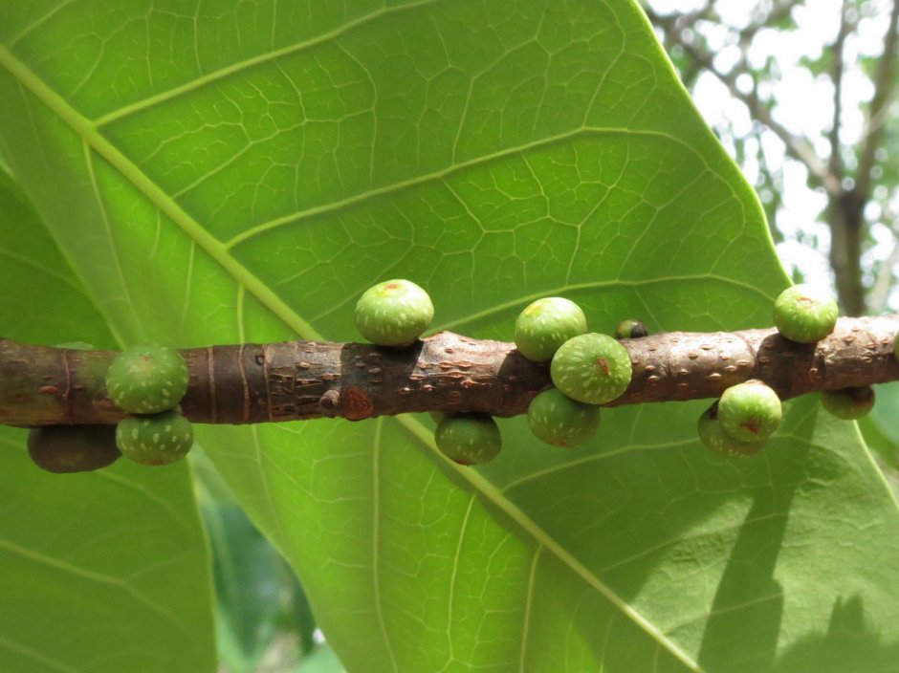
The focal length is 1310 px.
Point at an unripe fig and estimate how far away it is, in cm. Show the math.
Location: (73, 447)
Edges: (28, 447), (117, 447)
Size in pixels = 117 - 28 = 89 px
True size ≈ 1.1 cm
Depth = focal length · true size / size in pixels = 1310 · 1.1 / 89 = 16.2 cm
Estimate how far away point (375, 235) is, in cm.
18.9
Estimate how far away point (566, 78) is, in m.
0.180
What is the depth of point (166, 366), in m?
0.156
